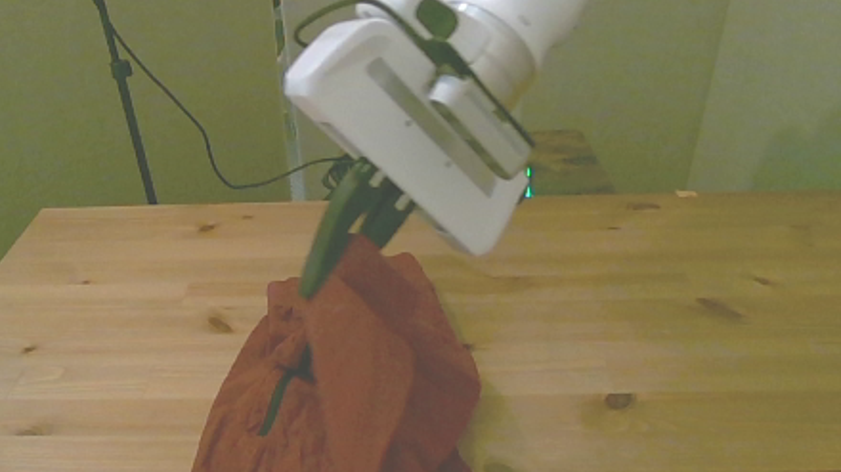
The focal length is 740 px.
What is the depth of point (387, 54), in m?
0.478
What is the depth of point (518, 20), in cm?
49.7
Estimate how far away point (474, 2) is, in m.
0.496
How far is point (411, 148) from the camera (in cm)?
50.4
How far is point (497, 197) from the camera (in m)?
0.549
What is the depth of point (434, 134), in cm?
51.4
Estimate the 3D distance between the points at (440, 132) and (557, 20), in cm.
11.3
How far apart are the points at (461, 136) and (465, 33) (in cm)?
7.3
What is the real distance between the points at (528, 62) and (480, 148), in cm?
6.7
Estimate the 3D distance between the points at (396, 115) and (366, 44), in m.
0.051
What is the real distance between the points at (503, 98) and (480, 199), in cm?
7.7
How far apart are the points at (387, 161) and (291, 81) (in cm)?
8.3
